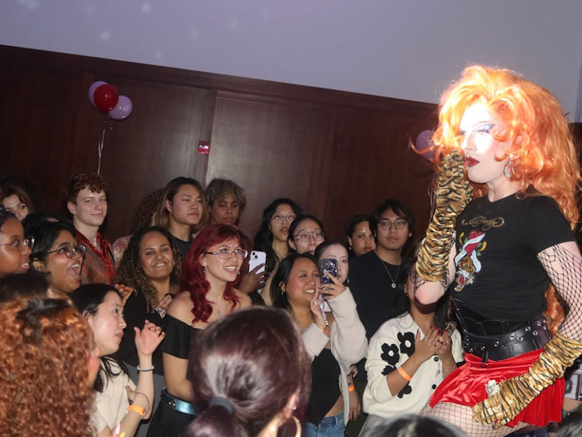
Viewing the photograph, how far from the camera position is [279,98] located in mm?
7208

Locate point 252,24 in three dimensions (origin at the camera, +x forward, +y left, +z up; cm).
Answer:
(701, 36, 181)

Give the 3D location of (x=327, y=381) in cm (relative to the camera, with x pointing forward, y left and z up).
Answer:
(352, -17, -77)

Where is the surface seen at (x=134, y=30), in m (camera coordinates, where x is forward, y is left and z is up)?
(6.89, 1.43, 1.72)

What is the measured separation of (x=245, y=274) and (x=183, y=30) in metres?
3.23

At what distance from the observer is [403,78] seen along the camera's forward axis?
24.1ft

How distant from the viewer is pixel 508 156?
2.22 m

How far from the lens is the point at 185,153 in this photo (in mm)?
7166

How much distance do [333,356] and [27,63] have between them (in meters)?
4.64

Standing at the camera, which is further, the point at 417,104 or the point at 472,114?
the point at 417,104

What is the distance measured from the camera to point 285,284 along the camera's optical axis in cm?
382

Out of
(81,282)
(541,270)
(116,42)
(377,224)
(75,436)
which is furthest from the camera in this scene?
(116,42)

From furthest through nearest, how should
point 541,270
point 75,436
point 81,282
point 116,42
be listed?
point 116,42 → point 81,282 → point 541,270 → point 75,436

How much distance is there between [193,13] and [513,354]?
5487mm

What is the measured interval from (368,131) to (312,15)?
123cm

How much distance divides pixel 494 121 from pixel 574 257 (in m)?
0.46

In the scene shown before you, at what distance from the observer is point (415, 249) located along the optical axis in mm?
4776

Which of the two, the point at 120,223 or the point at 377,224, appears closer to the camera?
the point at 377,224

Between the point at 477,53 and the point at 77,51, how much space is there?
3829mm

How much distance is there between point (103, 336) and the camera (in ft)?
9.53

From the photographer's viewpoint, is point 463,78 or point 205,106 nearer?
point 463,78

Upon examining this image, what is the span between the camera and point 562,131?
90.0 inches

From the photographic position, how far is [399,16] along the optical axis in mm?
7275
